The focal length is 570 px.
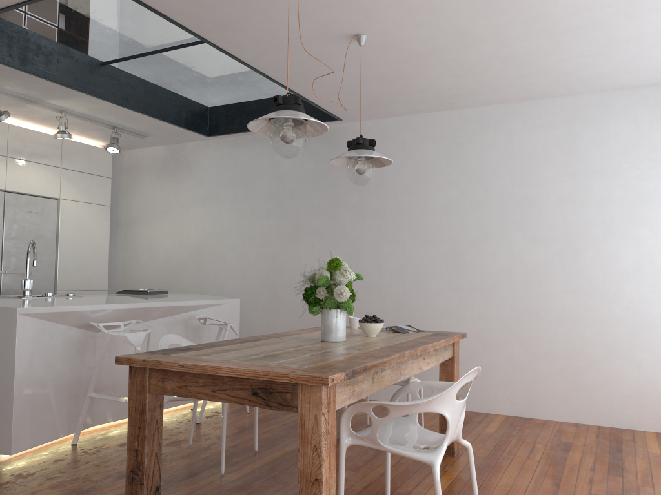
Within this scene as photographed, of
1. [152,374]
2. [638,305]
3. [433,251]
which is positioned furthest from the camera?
[433,251]

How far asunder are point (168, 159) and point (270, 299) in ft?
6.57

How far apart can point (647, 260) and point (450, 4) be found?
95.8 inches

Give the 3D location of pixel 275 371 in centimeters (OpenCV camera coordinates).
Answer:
(-19, 43, 198)

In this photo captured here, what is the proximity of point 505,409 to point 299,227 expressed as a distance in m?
2.42

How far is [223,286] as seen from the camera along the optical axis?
5.82 metres

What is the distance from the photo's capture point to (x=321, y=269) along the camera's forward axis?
2990 mm

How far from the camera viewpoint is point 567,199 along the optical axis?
173 inches

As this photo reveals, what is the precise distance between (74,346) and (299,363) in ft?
6.98

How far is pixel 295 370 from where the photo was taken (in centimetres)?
201

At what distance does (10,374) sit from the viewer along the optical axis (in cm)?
321

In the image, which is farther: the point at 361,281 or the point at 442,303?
the point at 361,281

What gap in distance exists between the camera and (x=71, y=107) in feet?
16.1

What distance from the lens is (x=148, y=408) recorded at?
7.48 feet

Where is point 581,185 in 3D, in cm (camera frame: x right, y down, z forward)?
(192, -47, 436)

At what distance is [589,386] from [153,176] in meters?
4.77

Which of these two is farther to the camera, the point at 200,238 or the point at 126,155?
the point at 126,155

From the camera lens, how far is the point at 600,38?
11.2 feet

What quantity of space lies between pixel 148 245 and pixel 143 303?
236 cm

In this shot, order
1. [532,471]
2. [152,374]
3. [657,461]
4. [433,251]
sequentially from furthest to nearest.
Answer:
[433,251], [657,461], [532,471], [152,374]

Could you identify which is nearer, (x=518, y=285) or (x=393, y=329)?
(x=393, y=329)

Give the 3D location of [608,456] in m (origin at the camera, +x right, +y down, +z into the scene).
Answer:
(1.69, 1.27, 3.49)

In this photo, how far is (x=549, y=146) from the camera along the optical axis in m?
4.49
